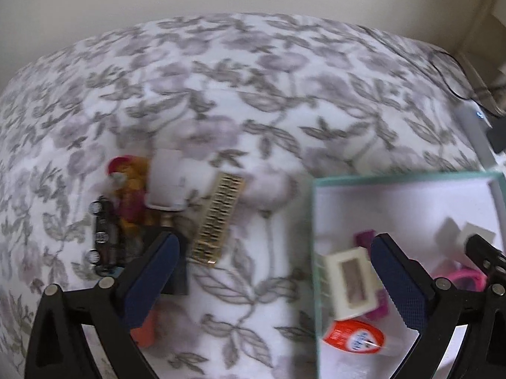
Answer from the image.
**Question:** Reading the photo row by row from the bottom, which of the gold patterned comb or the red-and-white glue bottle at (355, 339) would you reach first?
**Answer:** the red-and-white glue bottle

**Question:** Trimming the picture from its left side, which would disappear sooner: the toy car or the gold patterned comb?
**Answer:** the toy car

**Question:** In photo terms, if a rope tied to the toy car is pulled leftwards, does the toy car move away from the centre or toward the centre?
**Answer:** away from the centre

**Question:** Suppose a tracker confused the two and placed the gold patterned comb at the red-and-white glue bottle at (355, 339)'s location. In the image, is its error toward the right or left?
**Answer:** right

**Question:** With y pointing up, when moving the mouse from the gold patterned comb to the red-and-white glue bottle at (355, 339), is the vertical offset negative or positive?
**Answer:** negative

